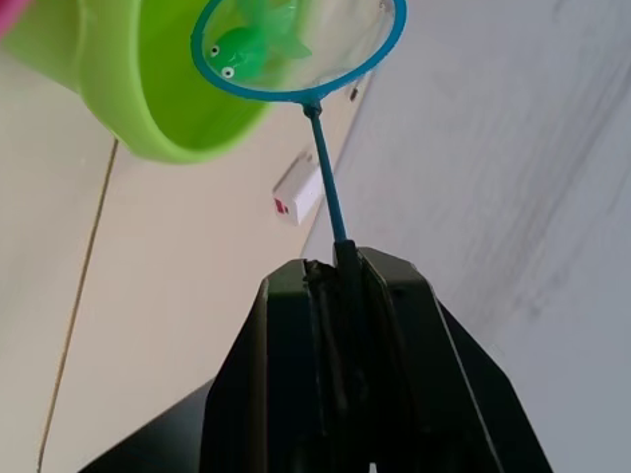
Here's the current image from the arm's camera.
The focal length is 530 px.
Question: Which sits in front relative to the camera, the point at (43, 228) or the green fish @ (255, 40)?
Answer: The green fish @ (255, 40) is the nearer one.

Question: How distant is the point at (244, 40) from the point at (87, 274), in millimetres?
Answer: Looks like 186mm.

Question: What's the depth of the point at (244, 40) in this frame, in millimetres?
Answer: I'd estimate 169mm.

